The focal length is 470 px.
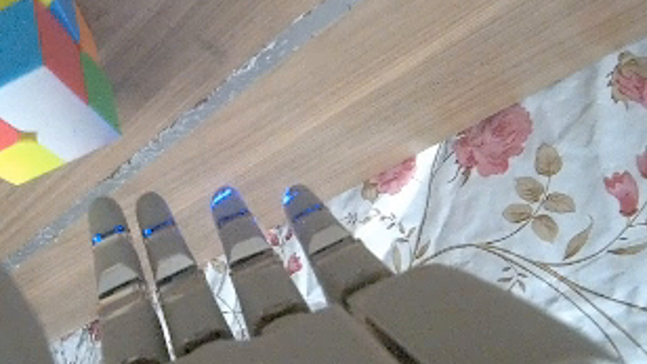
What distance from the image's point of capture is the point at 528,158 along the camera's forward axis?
44.2 cm

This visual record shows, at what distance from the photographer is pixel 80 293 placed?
1.588 feet

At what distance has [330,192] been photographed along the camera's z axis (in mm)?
490

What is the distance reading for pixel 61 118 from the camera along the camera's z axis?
5.49 inches

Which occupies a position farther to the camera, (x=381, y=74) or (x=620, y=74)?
(x=620, y=74)

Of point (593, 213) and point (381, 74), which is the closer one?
point (381, 74)

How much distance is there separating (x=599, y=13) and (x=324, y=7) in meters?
0.211

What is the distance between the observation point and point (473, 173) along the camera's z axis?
1.510 ft

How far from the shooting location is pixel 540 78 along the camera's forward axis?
427mm

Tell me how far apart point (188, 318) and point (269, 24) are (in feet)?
0.511

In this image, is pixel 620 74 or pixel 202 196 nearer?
pixel 202 196

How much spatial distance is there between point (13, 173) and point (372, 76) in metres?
0.220

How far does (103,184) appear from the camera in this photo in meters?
0.291

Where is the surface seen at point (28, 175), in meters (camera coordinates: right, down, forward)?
(-0.111, -0.003, 0.157)

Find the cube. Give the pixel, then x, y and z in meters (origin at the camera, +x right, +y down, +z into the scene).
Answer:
(15, 59), at (-0.087, -0.033, 0.119)

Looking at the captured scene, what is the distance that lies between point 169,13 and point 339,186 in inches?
12.02

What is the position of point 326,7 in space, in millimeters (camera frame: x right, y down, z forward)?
(-2, -74, 237)

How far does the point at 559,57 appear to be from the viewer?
0.407m
